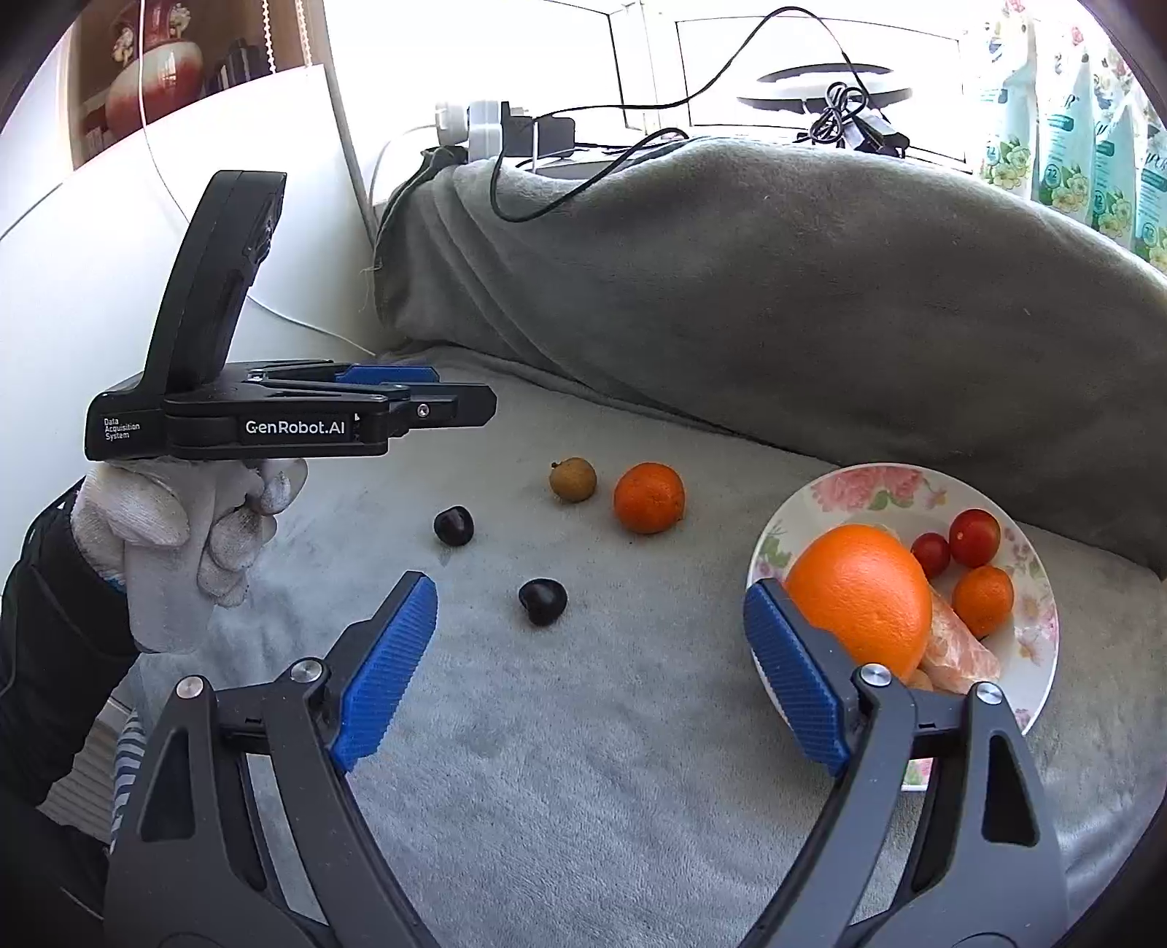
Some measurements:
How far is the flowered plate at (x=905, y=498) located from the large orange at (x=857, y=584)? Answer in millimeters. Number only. 124
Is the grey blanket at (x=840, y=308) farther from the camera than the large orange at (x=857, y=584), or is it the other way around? grey blanket
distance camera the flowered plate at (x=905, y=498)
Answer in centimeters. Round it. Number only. 21
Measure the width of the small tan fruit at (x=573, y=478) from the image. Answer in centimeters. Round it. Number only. 3
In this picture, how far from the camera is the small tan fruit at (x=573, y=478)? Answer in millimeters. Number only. 270
